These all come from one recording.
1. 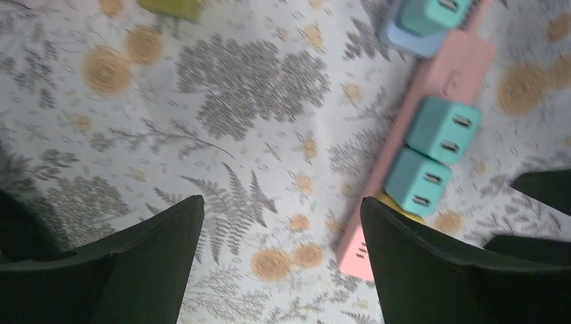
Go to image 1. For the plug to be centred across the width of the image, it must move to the left.
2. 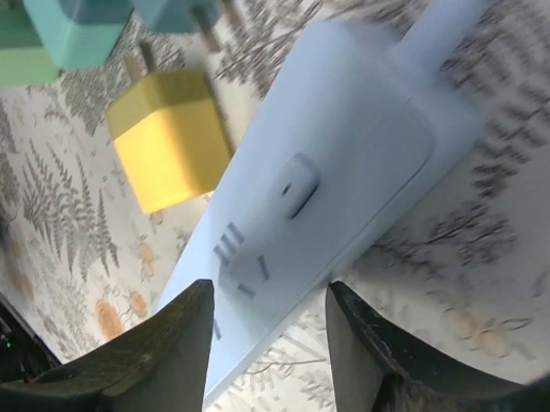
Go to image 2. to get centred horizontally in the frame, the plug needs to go right.
